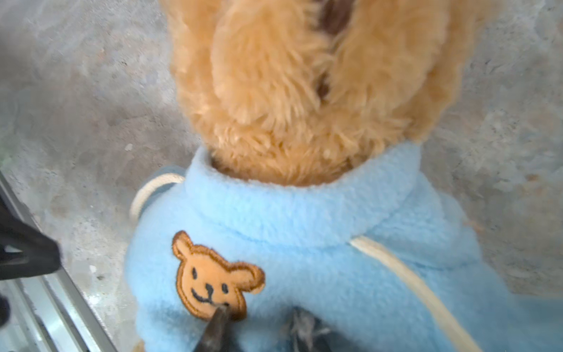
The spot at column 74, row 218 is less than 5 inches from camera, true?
no
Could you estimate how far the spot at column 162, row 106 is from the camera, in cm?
About 21.0 centimeters from the camera.
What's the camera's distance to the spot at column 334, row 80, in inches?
Somewhere near 2.8 inches.
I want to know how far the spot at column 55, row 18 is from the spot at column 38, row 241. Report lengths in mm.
Somewhere around 322 millimeters.
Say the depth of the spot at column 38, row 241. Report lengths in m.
Somewhere near 0.096 meters.
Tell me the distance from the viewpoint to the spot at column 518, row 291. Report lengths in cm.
I'd estimate 13.4 centimeters.
